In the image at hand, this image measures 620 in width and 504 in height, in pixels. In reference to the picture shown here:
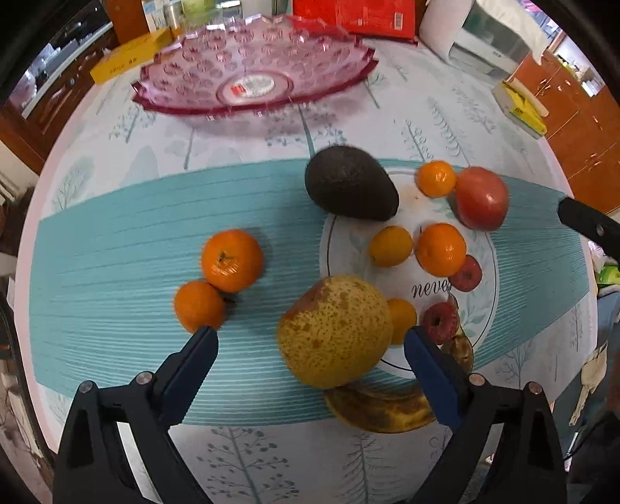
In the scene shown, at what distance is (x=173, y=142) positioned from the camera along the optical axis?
20.0 cm

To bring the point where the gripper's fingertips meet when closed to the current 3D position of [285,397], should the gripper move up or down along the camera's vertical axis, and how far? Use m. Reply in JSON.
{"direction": "down", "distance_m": 0.062}

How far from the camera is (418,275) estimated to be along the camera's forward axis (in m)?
0.185

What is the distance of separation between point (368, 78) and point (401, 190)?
203mm

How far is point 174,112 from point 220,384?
210 mm

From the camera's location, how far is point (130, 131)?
8.00 inches

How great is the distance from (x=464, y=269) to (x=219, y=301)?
0.613ft

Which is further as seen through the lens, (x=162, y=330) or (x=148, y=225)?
(x=148, y=225)

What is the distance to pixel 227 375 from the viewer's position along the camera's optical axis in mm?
153

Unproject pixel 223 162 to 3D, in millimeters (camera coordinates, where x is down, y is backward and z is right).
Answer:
(-93, -197, -78)

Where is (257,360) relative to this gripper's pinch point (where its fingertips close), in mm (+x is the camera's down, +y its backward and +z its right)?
(35, -27, -37)

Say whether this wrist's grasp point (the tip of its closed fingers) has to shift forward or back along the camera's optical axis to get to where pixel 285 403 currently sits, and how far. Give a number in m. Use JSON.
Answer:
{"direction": "forward", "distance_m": 0.021}

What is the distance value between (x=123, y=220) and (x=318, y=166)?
18.6 cm

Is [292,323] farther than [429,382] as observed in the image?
Yes

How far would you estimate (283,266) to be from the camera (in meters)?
0.177

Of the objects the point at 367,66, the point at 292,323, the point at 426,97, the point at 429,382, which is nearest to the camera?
the point at 429,382

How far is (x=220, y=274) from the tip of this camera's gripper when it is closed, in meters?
0.064

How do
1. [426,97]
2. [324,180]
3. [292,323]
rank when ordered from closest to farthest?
[292,323] < [324,180] < [426,97]

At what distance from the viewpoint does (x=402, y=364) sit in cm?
16.5

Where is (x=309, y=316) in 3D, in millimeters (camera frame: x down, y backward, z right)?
(28, -120, 0)

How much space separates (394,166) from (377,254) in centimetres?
10.9

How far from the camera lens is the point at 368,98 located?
0.793 ft

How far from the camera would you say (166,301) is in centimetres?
16.1

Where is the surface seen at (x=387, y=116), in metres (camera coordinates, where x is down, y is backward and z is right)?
(-0.175, -0.235, 0.094)

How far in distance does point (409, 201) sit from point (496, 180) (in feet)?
0.300

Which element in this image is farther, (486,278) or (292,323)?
(486,278)

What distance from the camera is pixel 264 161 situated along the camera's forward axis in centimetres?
20.1
